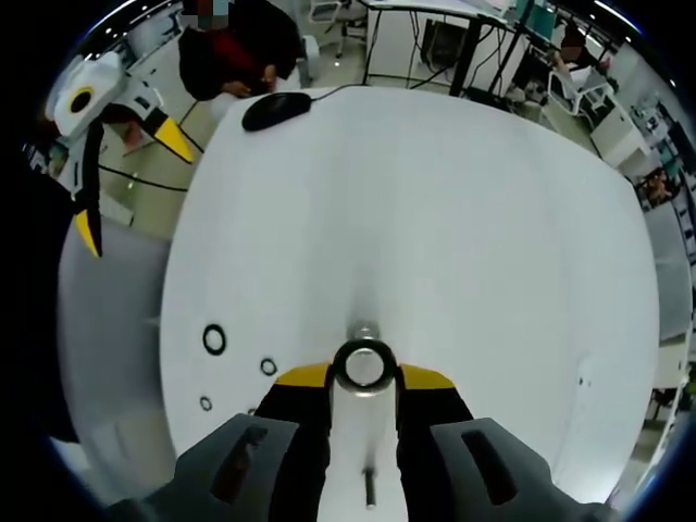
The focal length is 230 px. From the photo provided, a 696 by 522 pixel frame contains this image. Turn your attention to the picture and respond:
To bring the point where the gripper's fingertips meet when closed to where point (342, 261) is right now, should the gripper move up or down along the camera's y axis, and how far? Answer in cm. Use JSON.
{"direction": "up", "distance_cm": 6.7}

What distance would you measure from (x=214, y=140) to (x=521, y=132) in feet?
1.739

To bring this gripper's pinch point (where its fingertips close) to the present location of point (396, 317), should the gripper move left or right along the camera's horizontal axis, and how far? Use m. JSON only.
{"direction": "right", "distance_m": 0.035}

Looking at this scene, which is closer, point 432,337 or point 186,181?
point 432,337

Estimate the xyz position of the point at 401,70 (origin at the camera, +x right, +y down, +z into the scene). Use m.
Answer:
(0.369, -1.565, 1.316)

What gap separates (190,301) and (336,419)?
0.680ft

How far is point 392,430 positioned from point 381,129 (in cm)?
35.7

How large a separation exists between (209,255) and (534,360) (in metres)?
0.403

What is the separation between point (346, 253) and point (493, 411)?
9.40 inches

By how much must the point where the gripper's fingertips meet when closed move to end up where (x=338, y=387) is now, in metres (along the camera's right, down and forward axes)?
(-0.020, 0.052, 0.072)

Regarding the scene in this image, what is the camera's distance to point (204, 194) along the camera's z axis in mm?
257

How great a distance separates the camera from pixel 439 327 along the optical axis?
209mm

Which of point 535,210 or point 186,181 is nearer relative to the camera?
point 535,210

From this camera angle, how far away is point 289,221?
9.47 inches

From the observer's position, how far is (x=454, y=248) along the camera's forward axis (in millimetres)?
229

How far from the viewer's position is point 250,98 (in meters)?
0.311

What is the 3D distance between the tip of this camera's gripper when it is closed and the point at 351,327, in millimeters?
86

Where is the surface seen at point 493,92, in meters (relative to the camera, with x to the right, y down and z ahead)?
(0.951, -1.201, 1.037)

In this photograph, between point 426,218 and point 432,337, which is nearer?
point 432,337

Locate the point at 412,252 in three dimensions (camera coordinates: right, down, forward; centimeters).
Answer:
(5.8, -1.4, 22.9)

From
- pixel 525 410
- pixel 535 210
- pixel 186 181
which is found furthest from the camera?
pixel 186 181

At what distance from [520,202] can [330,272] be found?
0.263 meters

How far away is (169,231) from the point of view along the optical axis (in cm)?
109.3

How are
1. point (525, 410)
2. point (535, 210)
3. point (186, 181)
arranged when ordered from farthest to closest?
point (186, 181), point (535, 210), point (525, 410)

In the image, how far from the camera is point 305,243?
0.234m

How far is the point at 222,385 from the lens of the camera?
0.196 meters

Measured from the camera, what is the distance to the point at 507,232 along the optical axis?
0.233 metres
